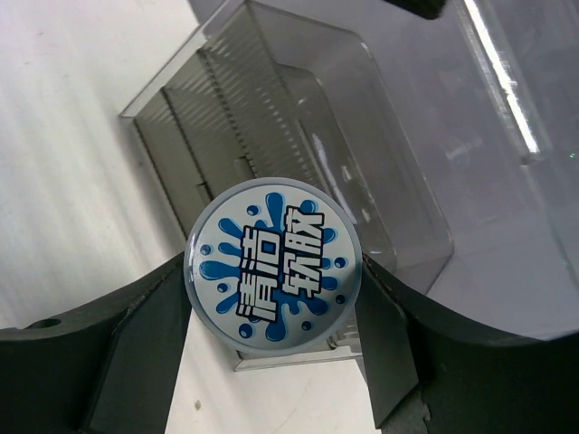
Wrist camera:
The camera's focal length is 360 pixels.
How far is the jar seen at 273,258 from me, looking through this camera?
Approximately 12.5cm.
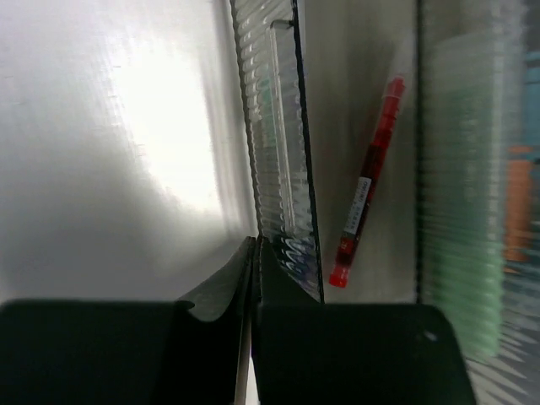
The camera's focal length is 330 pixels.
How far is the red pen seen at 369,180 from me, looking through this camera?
Approximately 17.5cm.
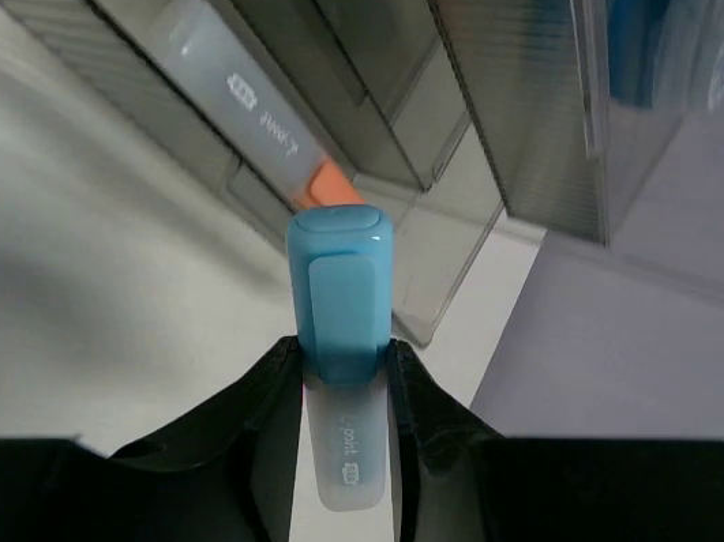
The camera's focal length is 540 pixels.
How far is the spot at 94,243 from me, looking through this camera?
Approximately 22.4cm.
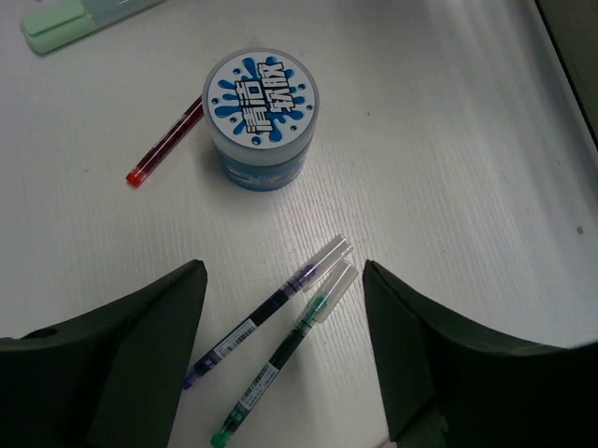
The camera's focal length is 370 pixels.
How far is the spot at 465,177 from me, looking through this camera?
Approximately 27.9cm.
